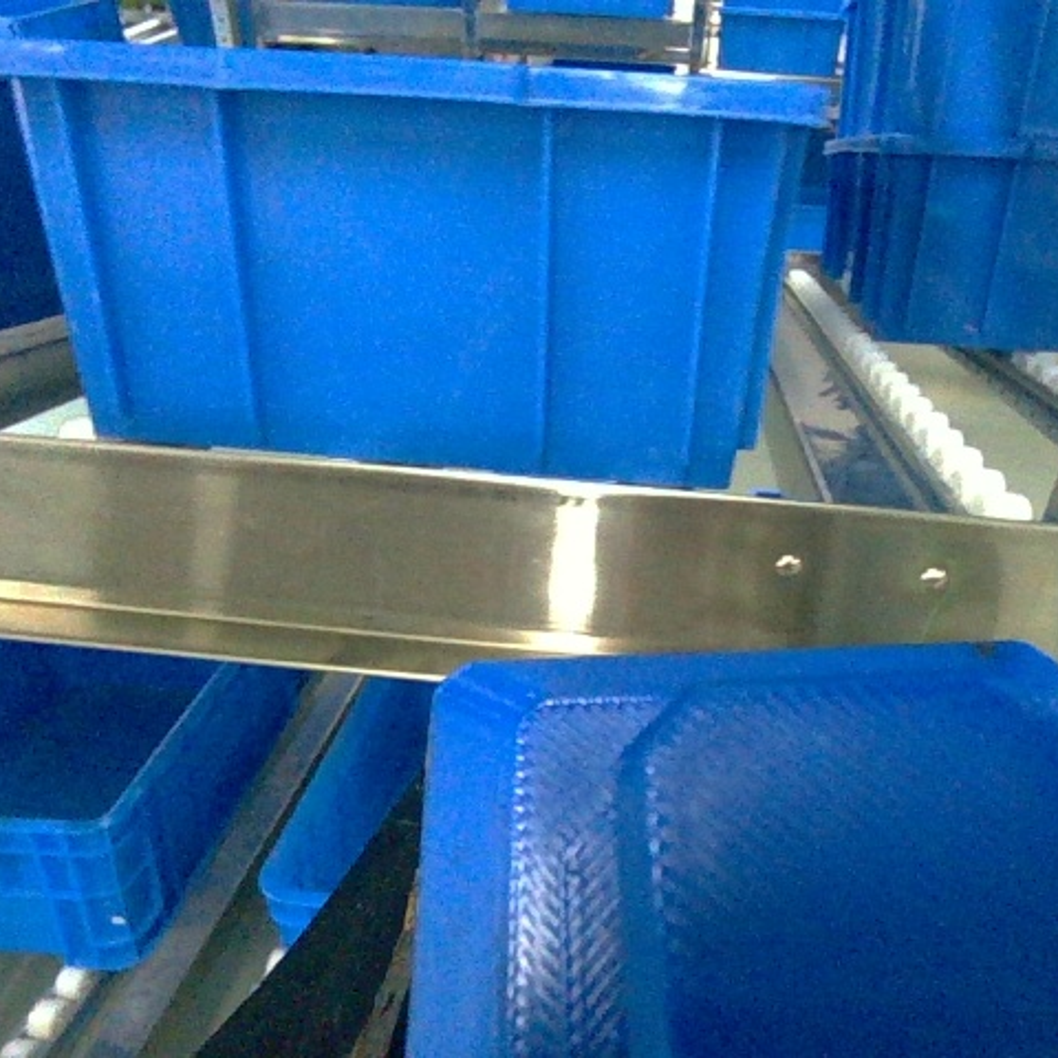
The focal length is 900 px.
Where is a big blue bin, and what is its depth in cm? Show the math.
Position in the image: (439, 263)
Edge pixels: (49, 235), (777, 287)
Size in pixels = √((777 - 49)² + (287 - 235)²) = 730 px
Physical size ≈ 30.9 cm
Depth = focal length × physical size / size in pixels = 900 × 30.9 / 730 = 38.1 cm
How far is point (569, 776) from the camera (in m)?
0.07
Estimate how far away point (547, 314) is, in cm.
36.9
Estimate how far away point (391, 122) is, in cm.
34.1
